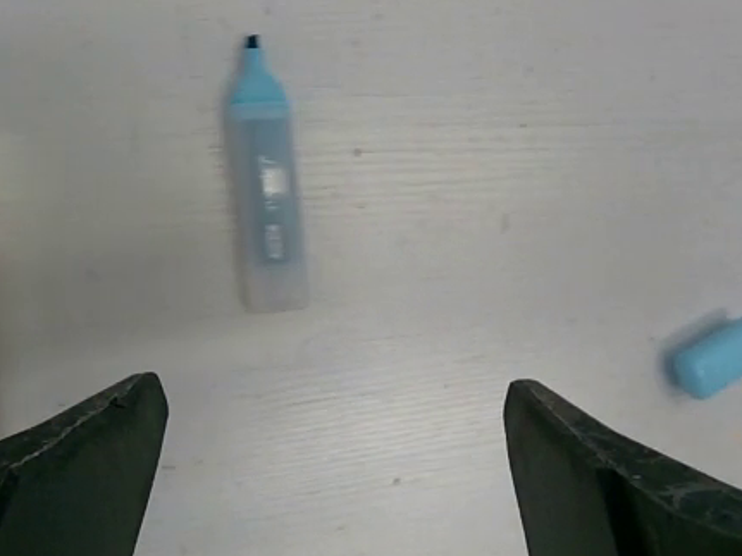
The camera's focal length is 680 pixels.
Input: Lateral offset, tool tip to the blue cap? Report lengths in cm. Reply in plain English.
Output: Laterally, the blue cap lies away from the gripper tips by 16.3 centimeters to the right.
Input: Along the gripper's pointing direction, how far is the fingertip plane from the uncapped blue highlighter? Report lengths in cm. Reply in plain English.
Output: The remaining forward travel before the fingers are even with the uncapped blue highlighter is 11.1 centimeters.
Input: Along the direction of approach, how far does the blue cap lie ahead of the tips? Report lengths in cm. Reply in plain English.
Output: Ignoring sideways offset, the blue cap is ahead of the fingertips along the gripper's axis by 9.1 centimeters.
